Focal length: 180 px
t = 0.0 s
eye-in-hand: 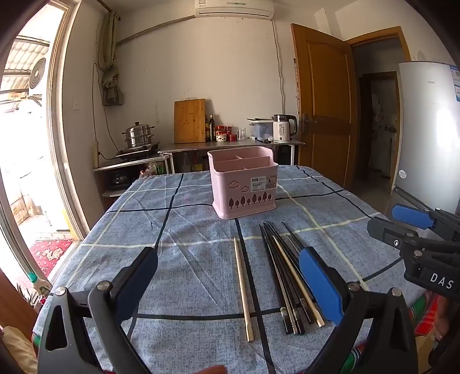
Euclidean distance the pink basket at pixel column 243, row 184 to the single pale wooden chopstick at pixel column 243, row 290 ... 225 mm.
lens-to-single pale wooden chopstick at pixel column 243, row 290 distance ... 218 mm.
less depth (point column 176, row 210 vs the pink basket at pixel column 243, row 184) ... The pink basket at pixel column 243, row 184.
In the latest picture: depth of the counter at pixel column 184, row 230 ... 351 mm.
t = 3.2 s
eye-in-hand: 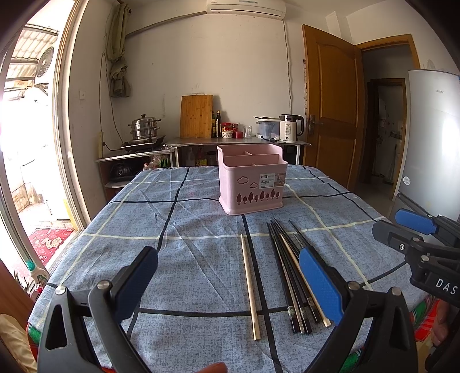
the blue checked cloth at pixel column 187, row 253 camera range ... 275 mm.
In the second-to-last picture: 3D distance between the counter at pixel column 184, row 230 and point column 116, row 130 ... 1778 mm.
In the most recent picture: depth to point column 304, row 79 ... 1484 mm.
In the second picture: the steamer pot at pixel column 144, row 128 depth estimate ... 1295 mm.
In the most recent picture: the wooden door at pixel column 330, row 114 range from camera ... 1332 mm.
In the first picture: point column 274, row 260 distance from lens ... 267 mm.
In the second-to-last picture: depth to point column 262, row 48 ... 1351 mm.
